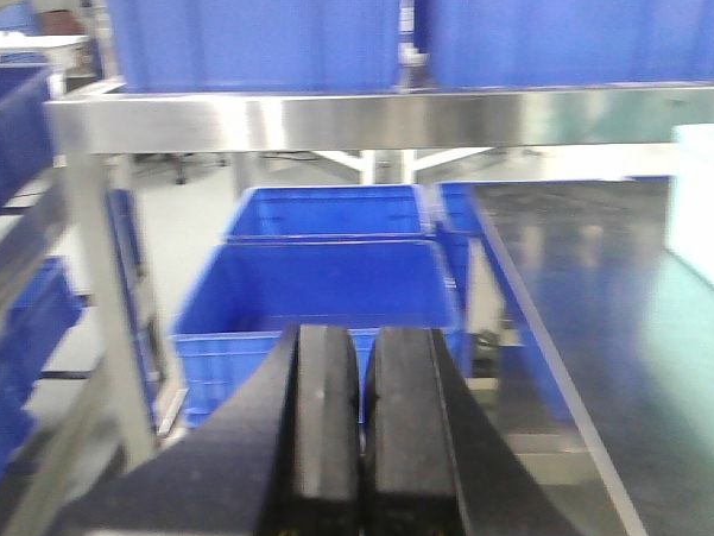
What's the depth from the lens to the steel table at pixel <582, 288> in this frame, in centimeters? 44.5 cm
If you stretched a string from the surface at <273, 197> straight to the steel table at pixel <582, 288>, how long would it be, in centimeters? 104.5 cm
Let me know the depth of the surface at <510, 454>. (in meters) 0.082 m
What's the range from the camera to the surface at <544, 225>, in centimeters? 55.2 cm
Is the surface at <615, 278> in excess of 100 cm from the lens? No
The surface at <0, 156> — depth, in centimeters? 103.8 cm
